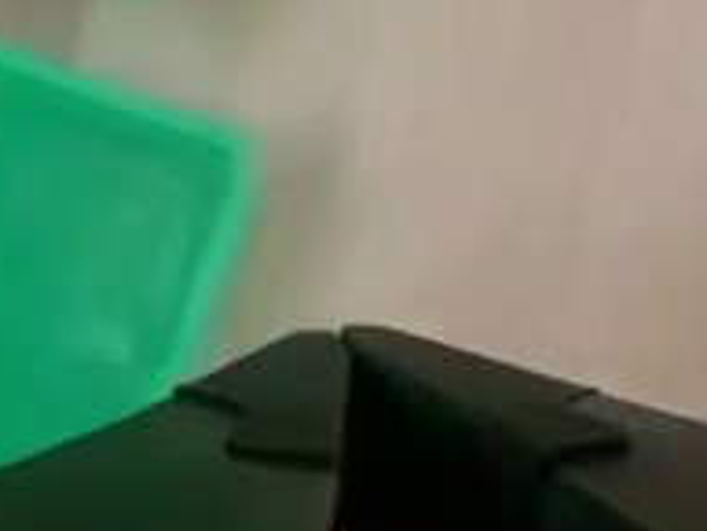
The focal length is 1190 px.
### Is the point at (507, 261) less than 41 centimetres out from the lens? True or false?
True.

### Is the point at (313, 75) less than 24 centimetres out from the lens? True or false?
False.

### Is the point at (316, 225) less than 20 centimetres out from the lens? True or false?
False.

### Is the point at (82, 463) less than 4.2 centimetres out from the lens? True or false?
False.

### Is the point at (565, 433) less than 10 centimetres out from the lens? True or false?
True.

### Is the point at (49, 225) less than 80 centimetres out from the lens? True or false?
True.

